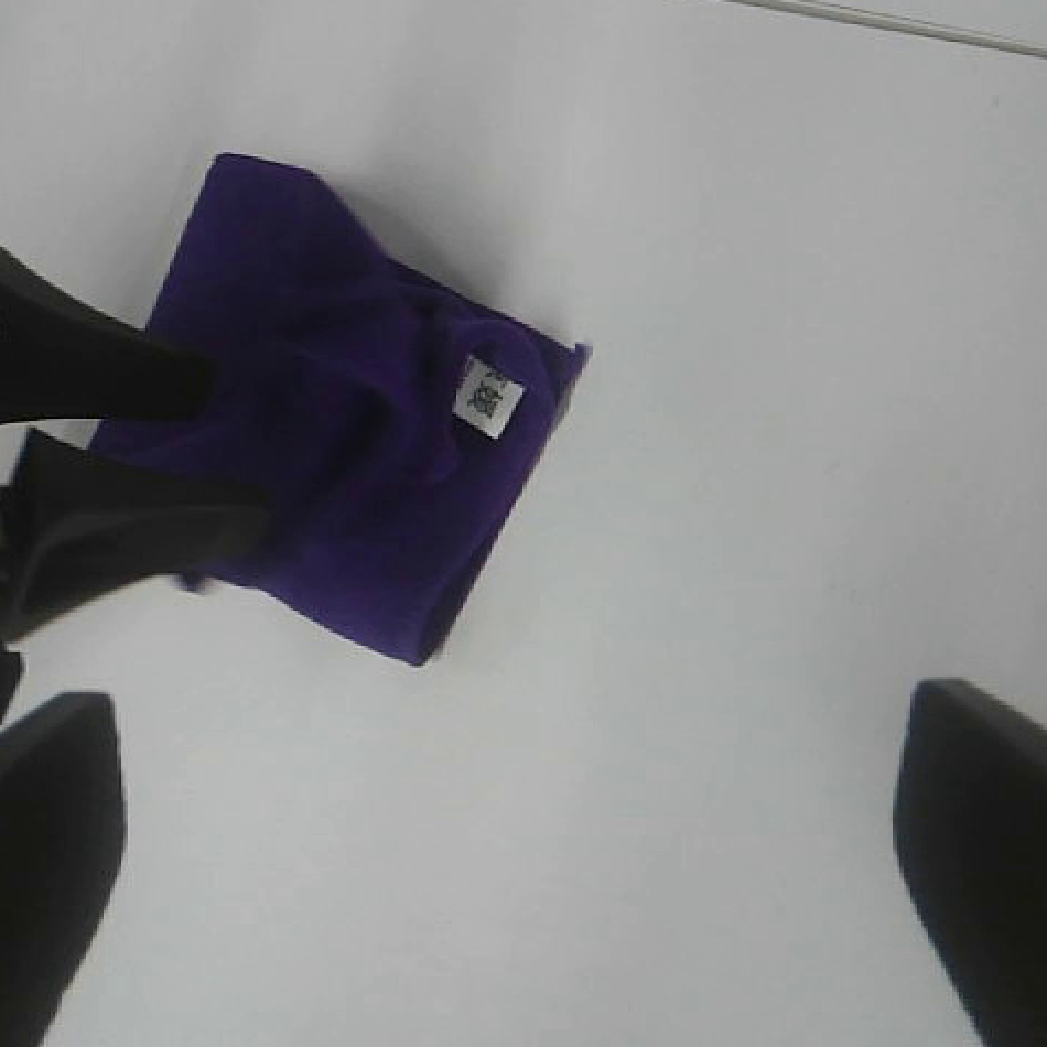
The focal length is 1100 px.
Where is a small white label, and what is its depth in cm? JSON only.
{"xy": [488, 397], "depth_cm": 37.9}
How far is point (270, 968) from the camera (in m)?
0.390
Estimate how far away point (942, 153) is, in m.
0.363
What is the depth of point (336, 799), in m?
0.390
